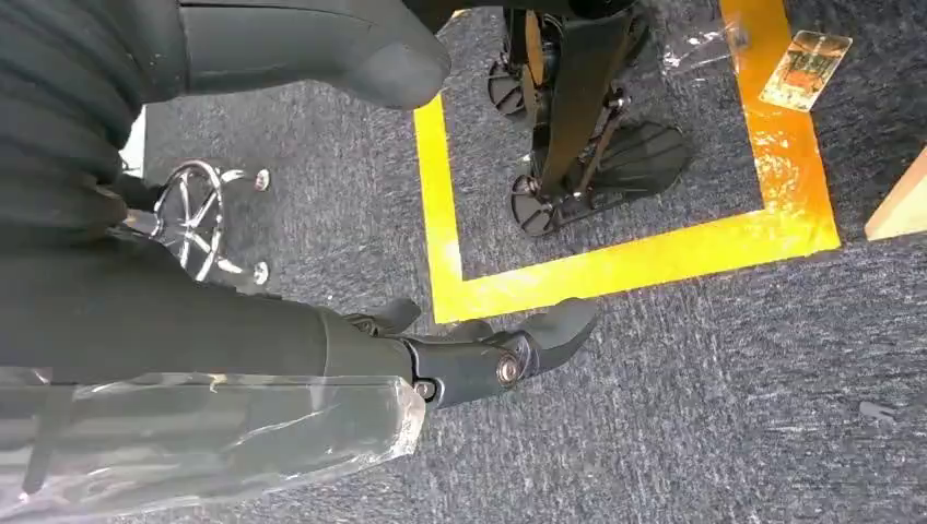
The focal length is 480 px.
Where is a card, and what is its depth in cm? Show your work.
Location: (807, 69)
Endpoints: (783, 106), (826, 34)
Apparent span = √((826 - 783)² + (106 - 34)²) = 84 px
True span ≈ 8.6 cm
Depth = focal length × true span / apparent span = 480 × 8.6 / 84 = 49.1 cm
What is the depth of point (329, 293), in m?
0.879
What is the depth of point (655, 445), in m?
0.545
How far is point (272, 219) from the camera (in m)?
0.994
